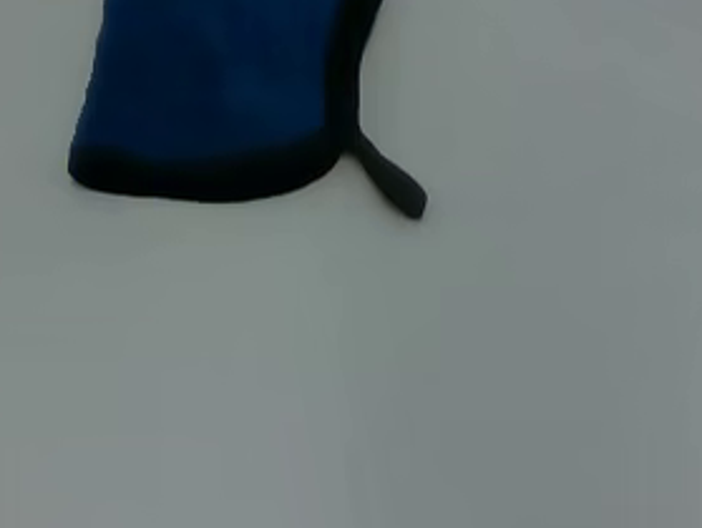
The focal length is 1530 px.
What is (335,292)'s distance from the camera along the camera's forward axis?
21.44 inches

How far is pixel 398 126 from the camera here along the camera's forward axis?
58.3 centimetres

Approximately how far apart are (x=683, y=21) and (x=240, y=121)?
18.0 cm

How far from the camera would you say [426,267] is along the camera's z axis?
550mm

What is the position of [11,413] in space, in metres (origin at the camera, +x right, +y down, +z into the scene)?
(-0.116, 0.051, 0.518)

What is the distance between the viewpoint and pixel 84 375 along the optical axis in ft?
1.726

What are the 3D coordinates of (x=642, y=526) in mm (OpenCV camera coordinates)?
(93, 85, 500)

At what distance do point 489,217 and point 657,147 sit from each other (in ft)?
0.232

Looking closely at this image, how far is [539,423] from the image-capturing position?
519mm

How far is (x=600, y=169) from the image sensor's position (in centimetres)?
57.3

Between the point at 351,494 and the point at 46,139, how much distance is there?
0.185m

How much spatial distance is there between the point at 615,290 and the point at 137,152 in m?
0.181

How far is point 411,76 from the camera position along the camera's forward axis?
0.595m

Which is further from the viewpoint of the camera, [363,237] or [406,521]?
[363,237]

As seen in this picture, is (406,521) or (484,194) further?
(484,194)

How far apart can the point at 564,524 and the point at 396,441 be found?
0.199 feet

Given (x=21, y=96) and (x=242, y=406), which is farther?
(x=21, y=96)

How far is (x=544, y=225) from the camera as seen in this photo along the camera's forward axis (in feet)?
1.835

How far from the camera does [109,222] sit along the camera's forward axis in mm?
559

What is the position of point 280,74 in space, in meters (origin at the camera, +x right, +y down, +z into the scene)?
(-0.027, -0.073, 0.582)
